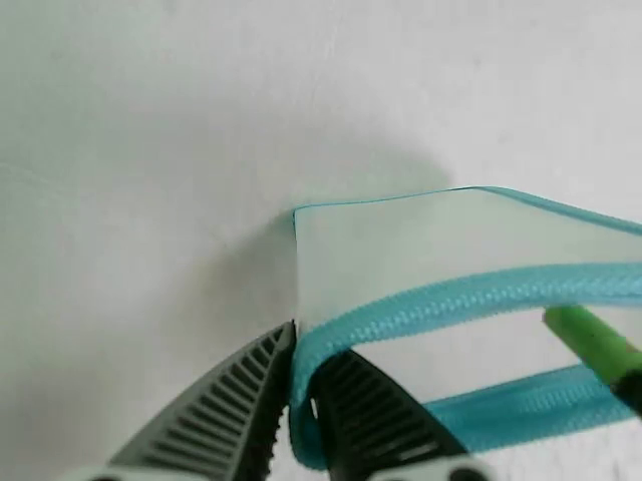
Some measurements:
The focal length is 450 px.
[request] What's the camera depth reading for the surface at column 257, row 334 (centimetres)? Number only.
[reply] 28.2
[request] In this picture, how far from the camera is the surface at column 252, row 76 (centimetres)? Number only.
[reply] 29.7
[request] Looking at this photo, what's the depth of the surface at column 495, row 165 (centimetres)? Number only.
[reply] 30.2
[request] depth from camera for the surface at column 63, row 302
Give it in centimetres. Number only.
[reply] 27.9
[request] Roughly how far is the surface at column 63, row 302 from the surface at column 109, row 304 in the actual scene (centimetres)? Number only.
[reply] 2.8
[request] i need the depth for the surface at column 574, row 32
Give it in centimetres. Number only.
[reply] 31.1
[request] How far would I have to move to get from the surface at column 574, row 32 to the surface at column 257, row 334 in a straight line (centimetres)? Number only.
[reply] 29.5
